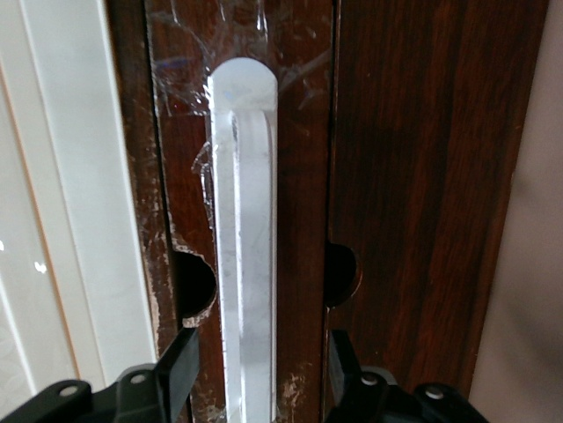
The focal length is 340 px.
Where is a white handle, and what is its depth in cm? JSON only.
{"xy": [244, 220], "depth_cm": 15.3}
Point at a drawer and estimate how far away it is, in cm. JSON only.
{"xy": [413, 176], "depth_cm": 18.3}
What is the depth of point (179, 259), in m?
0.172
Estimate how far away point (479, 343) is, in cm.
23.1
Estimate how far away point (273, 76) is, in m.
0.145
